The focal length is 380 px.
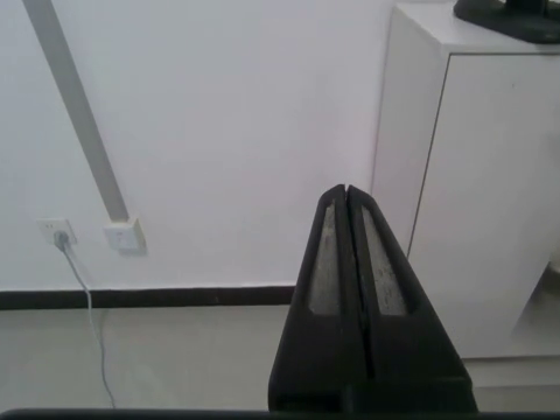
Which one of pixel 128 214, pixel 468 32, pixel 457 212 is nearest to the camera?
pixel 468 32

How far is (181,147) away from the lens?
2.177ft

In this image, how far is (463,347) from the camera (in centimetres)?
63.3

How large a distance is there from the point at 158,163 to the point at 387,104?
399mm

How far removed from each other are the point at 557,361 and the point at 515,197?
541 millimetres

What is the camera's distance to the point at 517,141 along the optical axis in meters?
0.39

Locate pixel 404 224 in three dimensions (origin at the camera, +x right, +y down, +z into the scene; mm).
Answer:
(163, 19, 489)

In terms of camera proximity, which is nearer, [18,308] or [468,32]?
[468,32]

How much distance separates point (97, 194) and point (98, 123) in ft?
0.46

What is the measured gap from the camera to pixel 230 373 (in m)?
0.77

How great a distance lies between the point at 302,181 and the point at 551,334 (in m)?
0.55

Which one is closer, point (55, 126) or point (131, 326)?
point (55, 126)

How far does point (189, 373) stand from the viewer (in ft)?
2.53

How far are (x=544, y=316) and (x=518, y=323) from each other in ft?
0.20

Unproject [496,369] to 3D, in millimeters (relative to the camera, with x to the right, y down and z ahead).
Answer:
(446, 329, 740)

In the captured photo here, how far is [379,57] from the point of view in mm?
570

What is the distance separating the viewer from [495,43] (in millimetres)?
334

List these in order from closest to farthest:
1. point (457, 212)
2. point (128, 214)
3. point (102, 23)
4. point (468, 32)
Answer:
point (468, 32)
point (457, 212)
point (102, 23)
point (128, 214)

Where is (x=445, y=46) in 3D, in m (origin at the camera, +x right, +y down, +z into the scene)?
(0.151, -0.150, 0.336)

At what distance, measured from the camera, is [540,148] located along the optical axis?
15.60 inches

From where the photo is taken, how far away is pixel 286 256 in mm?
800

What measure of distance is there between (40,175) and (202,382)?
1.583 feet
